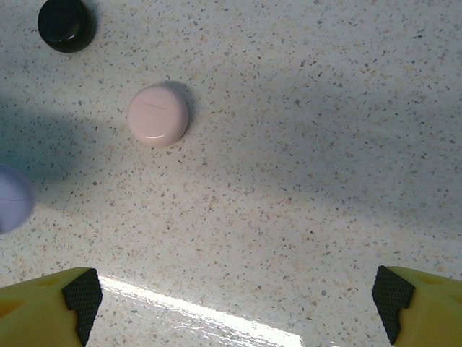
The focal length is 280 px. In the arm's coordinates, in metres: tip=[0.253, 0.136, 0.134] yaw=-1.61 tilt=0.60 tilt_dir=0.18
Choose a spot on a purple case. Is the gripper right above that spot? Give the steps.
Purple case: pixel (11, 197)
Where the gripper would land: (259, 242)
Gap right in the image ≈ -0.142 m
Gap up in the image ≈ 0.032 m
Image right, in the arm's axes = (cos(yaw), sin(yaw)) = (cos(-1.61), sin(-1.61)) = (-0.039, -0.999)
Image up, in the arm's axes = (-sin(yaw), cos(yaw)) = (0.999, -0.039)
Move = gap right · image right + gap up · image up = -0.142 · (-0.039, -0.999) + 0.032 · (0.999, -0.039) = (0.038, 0.141) m
Goal = tip + move = (0.253, 0.136) + (0.038, 0.141) = (0.291, 0.277) m
Length of the move = √(0.038² + 0.141²) = 0.146 m
Lined up (within 0.02 m)? 0.146 ≥ 0.02, so no
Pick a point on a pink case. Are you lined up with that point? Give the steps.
Pink case: pixel (157, 115)
Where the gripper would land: (259, 242)
Gap right in the image ≈ -0.074 m
Gap up in the image ≈ 0.097 m
Image right, in the arm's axes = (cos(yaw), sin(yaw)) = (cos(-1.61), sin(-1.61)) = (-0.039, -0.999)
Image up, in the arm's axes = (-sin(yaw), cos(yaw)) = (0.999, -0.039)
Move = gap right · image right + gap up · image up = -0.074 · (-0.039, -0.999) + 0.097 · (0.999, -0.039) = (0.100, 0.070) m
Goal = tip + move = (0.253, 0.136) + (0.100, 0.070) = (0.353, 0.206) m
Length of the move = √(0.100² + 0.070²) = 0.122 m
Lined up (within 0.02 m)? 0.122 ≥ 0.02, so no
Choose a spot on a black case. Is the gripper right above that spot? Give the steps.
Black case: pixel (67, 24)
Where the gripper would land: (259, 242)
Gap right in the image ≈ -0.158 m
Gap up in the image ≈ 0.184 m
Image right, in the arm's axes = (cos(yaw), sin(yaw)) = (cos(-1.61), sin(-1.61)) = (-0.039, -0.999)
Image up, in the arm's axes = (-sin(yaw), cos(yaw)) = (0.999, -0.039)
Move = gap right · image right + gap up · image up = -0.158 · (-0.039, -0.999) + 0.184 · (0.999, -0.039) = (0.190, 0.151) m
Goal = tip + move = (0.253, 0.136) + (0.190, 0.151) = (0.443, 0.287) m
Length of the move = √(0.190² + 0.151²) = 0.243 m
Lined up (within 0.02 m)? 0.243 ≥ 0.02, so no
